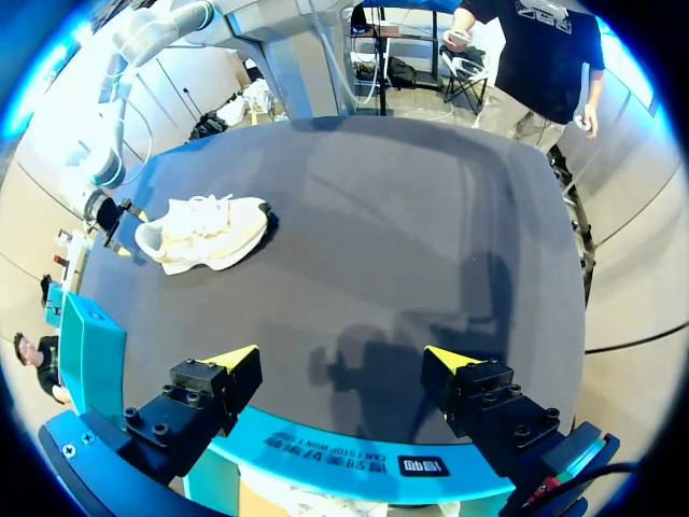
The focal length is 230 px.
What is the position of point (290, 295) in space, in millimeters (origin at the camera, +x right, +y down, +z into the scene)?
(-80, 48, 338)

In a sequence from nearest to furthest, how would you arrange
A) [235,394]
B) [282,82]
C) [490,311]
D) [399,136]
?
[235,394] < [490,311] < [399,136] < [282,82]

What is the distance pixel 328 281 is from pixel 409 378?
0.598ft

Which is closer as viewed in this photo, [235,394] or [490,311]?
[235,394]

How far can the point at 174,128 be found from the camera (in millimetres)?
1594

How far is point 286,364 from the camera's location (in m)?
0.30

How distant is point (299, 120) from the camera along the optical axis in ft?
1.66

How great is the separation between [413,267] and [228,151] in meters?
0.55

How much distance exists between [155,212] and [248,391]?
67.6cm

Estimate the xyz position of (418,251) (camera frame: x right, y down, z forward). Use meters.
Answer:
(0.115, -0.019, 0.334)

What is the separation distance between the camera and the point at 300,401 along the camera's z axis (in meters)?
0.28

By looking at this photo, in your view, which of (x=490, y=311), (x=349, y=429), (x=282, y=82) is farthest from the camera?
(x=282, y=82)

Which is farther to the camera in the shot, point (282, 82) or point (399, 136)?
point (282, 82)

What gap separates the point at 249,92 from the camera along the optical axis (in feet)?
5.63

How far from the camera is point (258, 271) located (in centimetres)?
36.1

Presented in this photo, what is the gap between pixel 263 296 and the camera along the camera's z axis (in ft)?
1.13

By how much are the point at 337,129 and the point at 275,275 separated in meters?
0.36

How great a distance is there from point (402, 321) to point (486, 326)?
0.428ft

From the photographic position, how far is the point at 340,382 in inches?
11.11

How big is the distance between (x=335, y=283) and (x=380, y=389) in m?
0.17

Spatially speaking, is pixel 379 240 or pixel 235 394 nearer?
pixel 235 394

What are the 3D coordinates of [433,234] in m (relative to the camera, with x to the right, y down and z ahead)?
(0.144, -0.047, 0.340)

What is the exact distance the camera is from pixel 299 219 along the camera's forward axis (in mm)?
386
